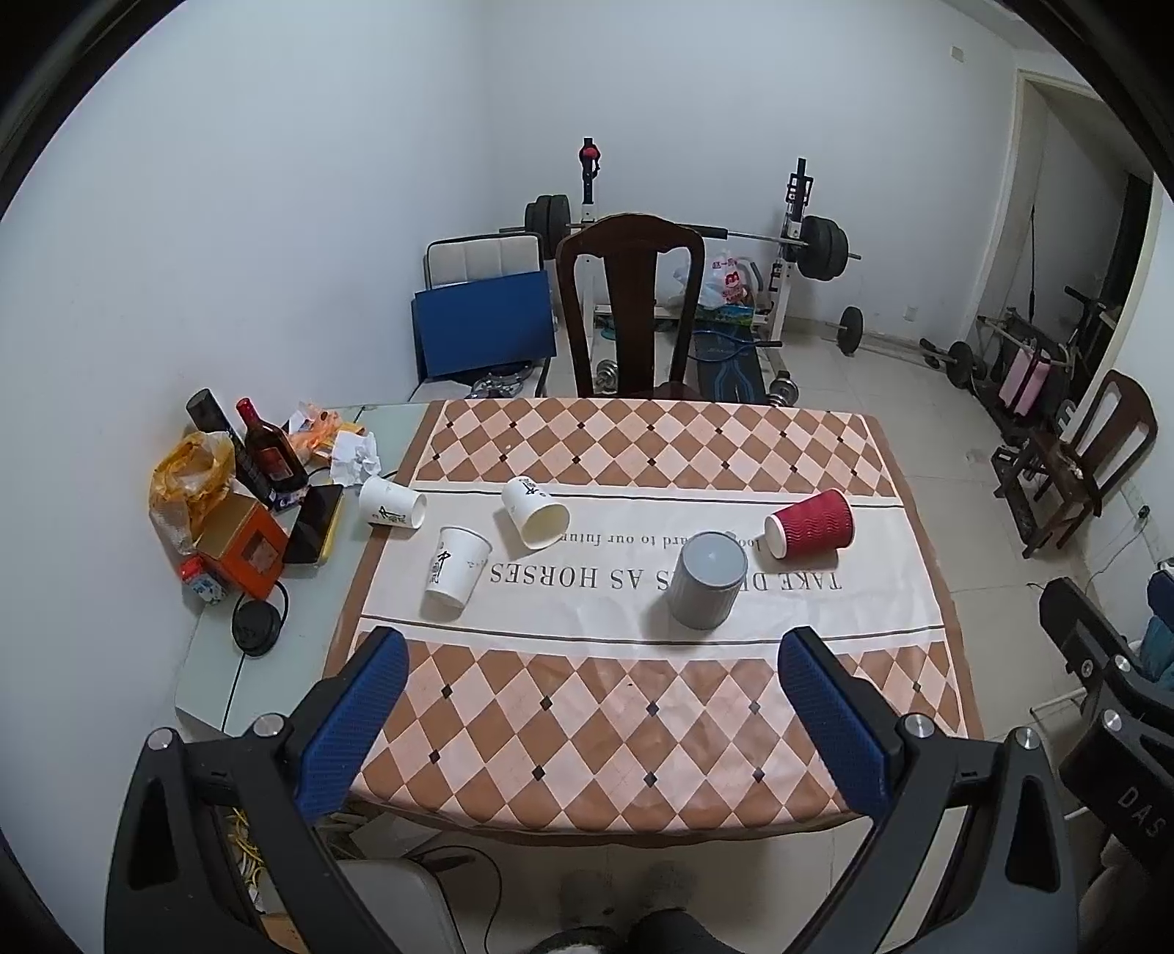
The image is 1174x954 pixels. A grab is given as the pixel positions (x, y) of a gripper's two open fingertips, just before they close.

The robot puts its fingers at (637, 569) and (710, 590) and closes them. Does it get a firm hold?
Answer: No

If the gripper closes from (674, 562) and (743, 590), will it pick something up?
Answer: Yes

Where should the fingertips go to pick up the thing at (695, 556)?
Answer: [[673, 562], [745, 587]]

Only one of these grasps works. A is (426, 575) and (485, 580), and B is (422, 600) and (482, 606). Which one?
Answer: A

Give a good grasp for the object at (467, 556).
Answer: [[429, 563], [488, 571]]

